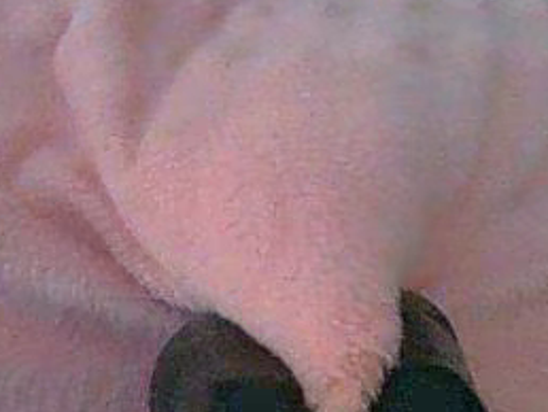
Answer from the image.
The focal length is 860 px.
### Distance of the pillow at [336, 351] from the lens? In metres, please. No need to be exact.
0.08 m

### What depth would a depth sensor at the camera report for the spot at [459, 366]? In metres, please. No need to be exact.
0.08 m

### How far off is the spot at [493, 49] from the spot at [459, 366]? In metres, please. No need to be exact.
0.09 m

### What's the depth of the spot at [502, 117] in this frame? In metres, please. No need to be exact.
0.14 m

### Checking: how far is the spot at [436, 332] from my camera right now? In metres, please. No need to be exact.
0.08 m

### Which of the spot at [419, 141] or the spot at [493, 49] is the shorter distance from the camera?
the spot at [419, 141]

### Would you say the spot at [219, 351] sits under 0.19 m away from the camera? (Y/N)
Y

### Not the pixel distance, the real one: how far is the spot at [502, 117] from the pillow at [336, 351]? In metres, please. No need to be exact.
0.08 m

